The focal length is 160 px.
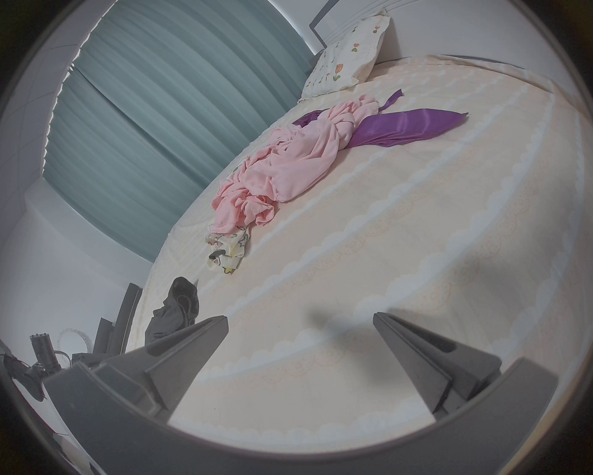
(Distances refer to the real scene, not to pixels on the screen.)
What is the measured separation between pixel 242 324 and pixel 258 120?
1.572m

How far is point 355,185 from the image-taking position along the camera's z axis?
0.614ft

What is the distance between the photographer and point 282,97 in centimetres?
111.8

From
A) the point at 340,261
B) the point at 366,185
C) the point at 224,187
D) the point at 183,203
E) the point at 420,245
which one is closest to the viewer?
the point at 420,245

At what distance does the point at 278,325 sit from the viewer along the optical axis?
147 mm

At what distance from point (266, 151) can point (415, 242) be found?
320mm

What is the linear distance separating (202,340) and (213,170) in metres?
1.719

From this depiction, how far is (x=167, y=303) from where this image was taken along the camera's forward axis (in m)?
0.301

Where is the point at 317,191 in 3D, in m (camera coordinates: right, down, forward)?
(0.032, -0.067, 0.227)

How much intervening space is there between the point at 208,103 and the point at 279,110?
62.1 cm

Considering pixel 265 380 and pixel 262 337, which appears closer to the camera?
pixel 265 380

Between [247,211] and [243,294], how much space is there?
12.8 centimetres

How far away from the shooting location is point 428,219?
0.113 meters

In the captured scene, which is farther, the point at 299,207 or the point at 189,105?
the point at 189,105

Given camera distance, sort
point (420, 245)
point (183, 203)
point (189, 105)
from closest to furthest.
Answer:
point (420, 245), point (189, 105), point (183, 203)

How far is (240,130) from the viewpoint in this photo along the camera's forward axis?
1235 mm

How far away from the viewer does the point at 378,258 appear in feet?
0.413

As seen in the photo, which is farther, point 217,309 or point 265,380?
point 217,309

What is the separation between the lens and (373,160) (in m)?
0.192

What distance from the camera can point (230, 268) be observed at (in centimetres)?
24.0

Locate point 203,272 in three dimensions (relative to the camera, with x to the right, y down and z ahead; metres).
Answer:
(-0.204, 0.077, 0.320)

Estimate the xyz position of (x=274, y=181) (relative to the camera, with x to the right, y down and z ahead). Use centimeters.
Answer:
(-3.4, -9.1, 24.9)

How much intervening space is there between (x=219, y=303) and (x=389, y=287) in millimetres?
235
